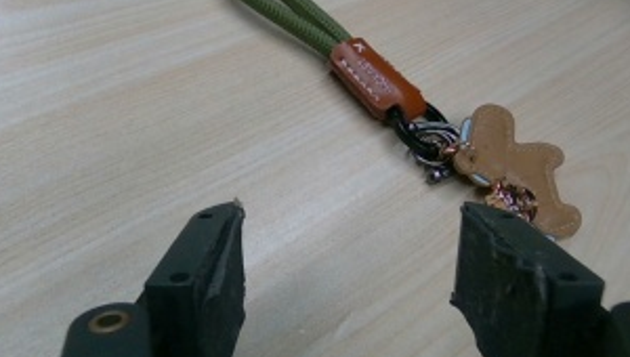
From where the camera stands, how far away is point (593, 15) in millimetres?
241

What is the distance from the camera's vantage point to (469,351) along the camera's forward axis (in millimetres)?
132

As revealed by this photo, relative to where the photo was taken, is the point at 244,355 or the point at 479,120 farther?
the point at 479,120

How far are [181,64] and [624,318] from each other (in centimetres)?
15.2

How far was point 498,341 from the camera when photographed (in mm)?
81

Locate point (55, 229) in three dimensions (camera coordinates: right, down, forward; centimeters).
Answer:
(-7.3, 1.5, 12.7)

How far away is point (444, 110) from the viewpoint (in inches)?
7.16

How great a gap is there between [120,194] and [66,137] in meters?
0.027

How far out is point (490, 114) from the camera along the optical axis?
16.8cm

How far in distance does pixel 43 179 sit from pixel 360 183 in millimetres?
98

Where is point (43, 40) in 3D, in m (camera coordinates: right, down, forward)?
(-0.095, -0.048, 0.160)

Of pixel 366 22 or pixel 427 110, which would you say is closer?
pixel 427 110

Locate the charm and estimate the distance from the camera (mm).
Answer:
(515, 166), 162 mm

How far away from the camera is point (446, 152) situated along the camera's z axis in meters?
0.162

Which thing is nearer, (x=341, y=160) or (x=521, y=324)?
(x=521, y=324)

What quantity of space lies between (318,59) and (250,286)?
3.79 inches

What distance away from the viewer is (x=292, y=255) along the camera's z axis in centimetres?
13.8

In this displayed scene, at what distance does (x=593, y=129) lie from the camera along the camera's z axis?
0.195 metres
